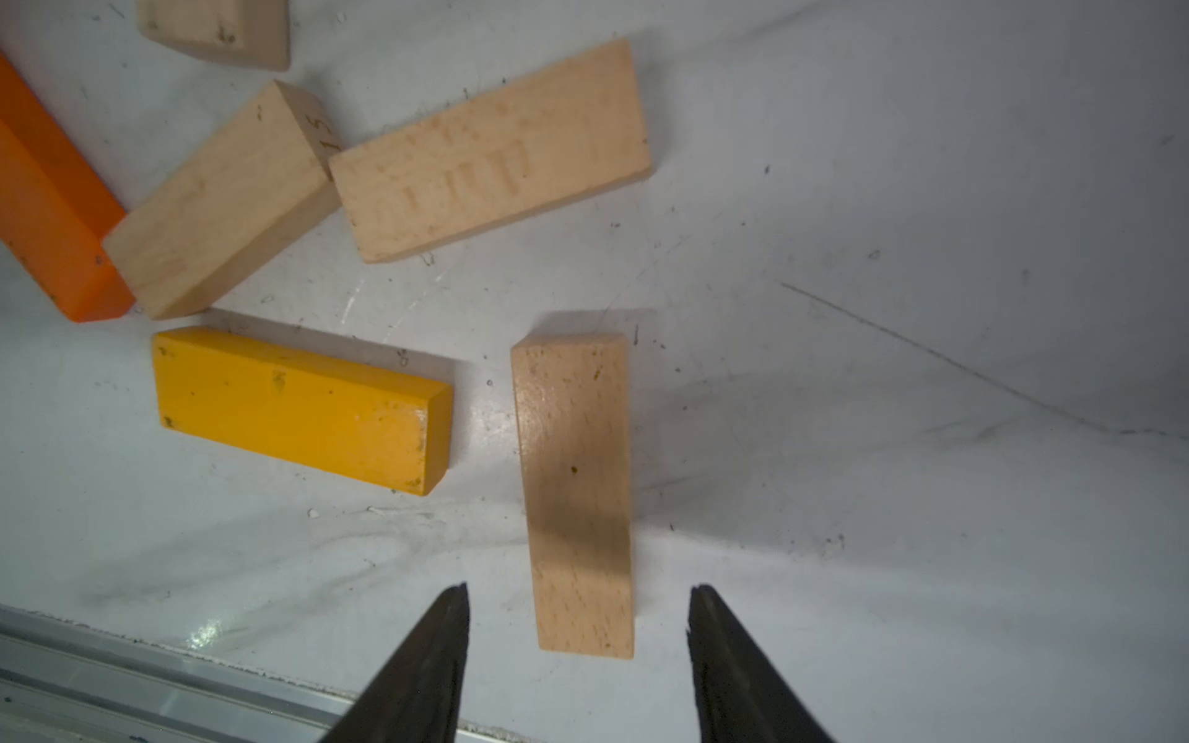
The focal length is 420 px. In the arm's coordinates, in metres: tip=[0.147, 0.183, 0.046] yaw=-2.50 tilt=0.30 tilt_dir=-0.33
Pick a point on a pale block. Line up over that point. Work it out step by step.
Pale block: pixel (575, 489)
Going straight down, the gripper lands at: (593, 554)
Gap right in the image ≈ -0.005 m
Gap up in the image ≈ 0.019 m
Image right, in the arm's axes = (cos(yaw), sin(yaw)) = (cos(-2.50), sin(-2.50)) = (-0.801, -0.598)
Image up, in the arm's axes = (-sin(yaw), cos(yaw)) = (0.598, -0.801)
Move = gap right × image right + gap up × image up = -0.005 × (-0.801, -0.598) + 0.019 × (0.598, -0.801) = (0.015, -0.012) m
Goal = tip + move = (0.147, 0.183) + (0.015, -0.012) = (0.162, 0.171) m
Length of the move = √(0.015² + (-0.012)²) = 0.019 m
Already lined up (within 0.02 m)? 0.019 < 0.02, so yes
